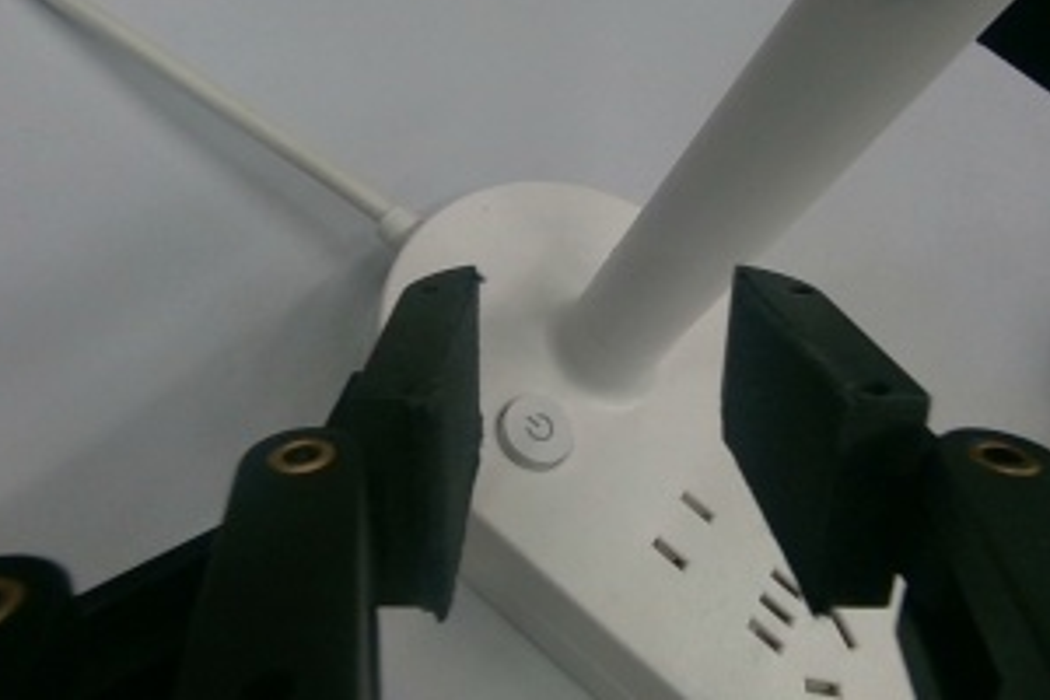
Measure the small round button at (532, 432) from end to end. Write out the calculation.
True size ≈ 1.6 cm
Edge pixels: (498, 432), (572, 432)
Apparent size = 572 - 498 = 74 px
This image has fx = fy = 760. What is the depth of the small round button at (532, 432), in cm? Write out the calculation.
Depth = focal length * true size / apparent size = 760 * 1.6 / 74 = 16.4 cm
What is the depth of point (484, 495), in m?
0.146
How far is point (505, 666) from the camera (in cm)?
15.9
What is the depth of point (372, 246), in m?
0.206
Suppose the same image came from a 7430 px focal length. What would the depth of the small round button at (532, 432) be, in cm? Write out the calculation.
Depth = focal length * true size / apparent size = 7430 * 1.6 / 74 = 160.6 cm
